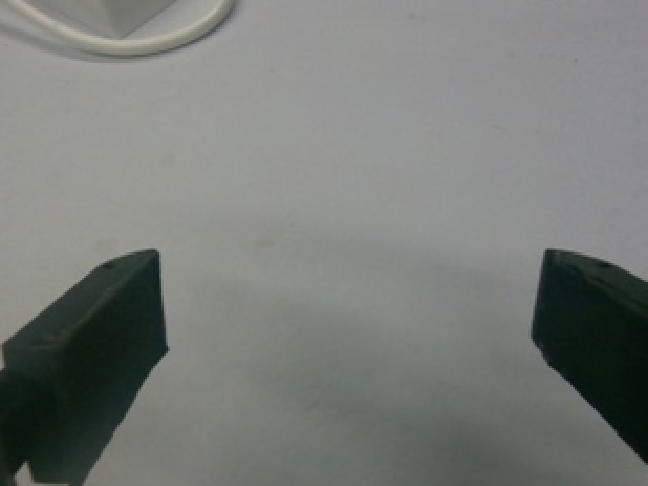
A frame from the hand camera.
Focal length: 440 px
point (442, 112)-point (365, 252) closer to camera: point (365, 252)
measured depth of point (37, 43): 22.5 centimeters
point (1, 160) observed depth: 18.2 centimeters
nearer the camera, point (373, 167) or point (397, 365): point (397, 365)
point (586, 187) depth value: 15.8 centimeters
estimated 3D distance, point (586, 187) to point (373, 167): 7.5 centimeters
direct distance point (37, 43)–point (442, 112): 21.1 centimeters
